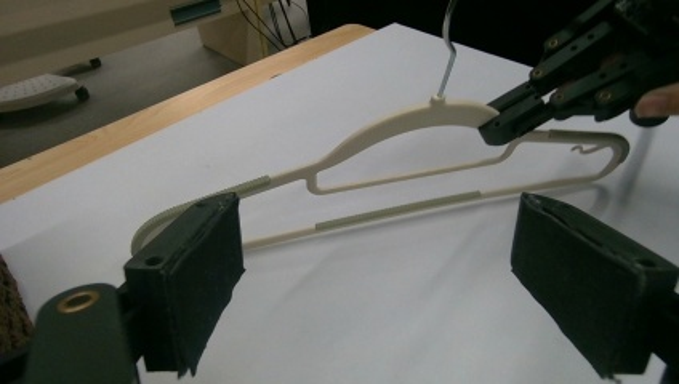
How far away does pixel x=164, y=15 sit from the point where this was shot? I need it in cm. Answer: 129.6 centimeters.
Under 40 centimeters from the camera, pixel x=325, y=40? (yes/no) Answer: No.
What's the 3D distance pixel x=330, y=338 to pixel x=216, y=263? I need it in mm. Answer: 174 millimeters.
